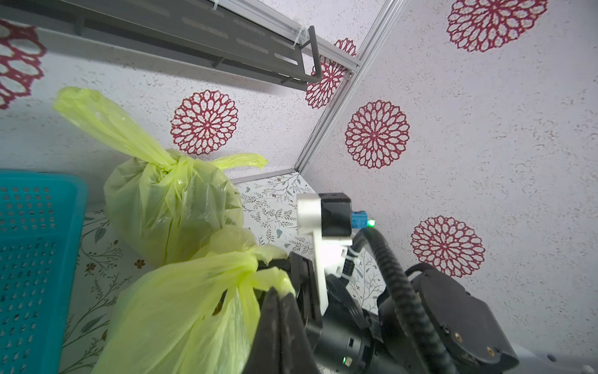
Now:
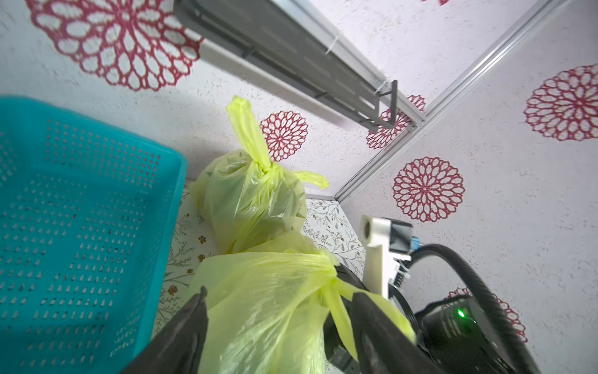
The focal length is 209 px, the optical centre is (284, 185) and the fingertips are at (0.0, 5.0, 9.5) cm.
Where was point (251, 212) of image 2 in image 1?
[163, 224]
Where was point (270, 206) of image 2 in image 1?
[185, 210]
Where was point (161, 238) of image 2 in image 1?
[56, 288]
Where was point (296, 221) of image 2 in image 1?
[230, 213]
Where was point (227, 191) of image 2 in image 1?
[127, 208]
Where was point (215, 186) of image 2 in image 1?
[112, 205]
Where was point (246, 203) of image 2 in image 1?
[153, 215]
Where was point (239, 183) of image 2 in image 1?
[135, 195]
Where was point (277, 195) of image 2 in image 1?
[192, 194]
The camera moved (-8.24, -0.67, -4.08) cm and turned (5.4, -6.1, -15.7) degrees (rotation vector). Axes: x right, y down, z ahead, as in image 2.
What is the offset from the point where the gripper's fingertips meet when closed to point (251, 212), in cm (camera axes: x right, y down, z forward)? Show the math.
Same point in image 1: (163, 224)
Lens distortion: small
Without the rotation = (163, 224) rotated by (-5.4, 6.1, 15.7) degrees = (181, 212)
Shift in x = 181 - 251 = -70 px
Pixels from centre = 181 - 284 = -103 px
Depth = (focal length * move right - pixels from centre * move ahead) / shift = (209 * (-8.24) - (-103) * (-4.08)) / (-70) = (-1722.16 - 420.24) / (-70) = -2142.4 / (-70) = 30.6 cm
Right of the camera ~ -4.9 cm
Down from the camera ~ 3.7 cm
From the fingertips = (right, down, depth) - fingertips = (-4.9, 3.7, 30.6) - (0.0, 5.0, 9.5) = (-4.9, -1.3, 21.1) cm
Between the fingers? no
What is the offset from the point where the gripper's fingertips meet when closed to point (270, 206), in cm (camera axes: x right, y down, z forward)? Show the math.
Same point in image 1: (185, 210)
Lens distortion: small
Without the rotation = (185, 210) rotated by (-5.4, 6.1, 15.7) degrees = (204, 204)
Shift in x = 204 - 270 = -66 px
Pixels from centre = 204 - 284 = -80 px
Depth = (focal length * move right - pixels from centre * move ahead) / shift = (209 * (-8.24) - (-80) * (-4.08)) / (-66) = (-1722.16 - 326.4) / (-66) = -2048.56 / (-66) = 31.0 cm
Right of the camera = (x - centre x) * depth / focal length = (270 - 284) * 31.0 / 209 = -2.1 cm
Down from the camera = (y - centre y) * depth / focal length = (206 - 185) * 31.0 / 209 = 3.1 cm
From the fingertips = (right, down, depth) - fingertips = (-2.1, 3.1, 31.0) - (0.0, 5.0, 9.5) = (-2.1, -1.9, 21.5) cm
Between the fingers? no
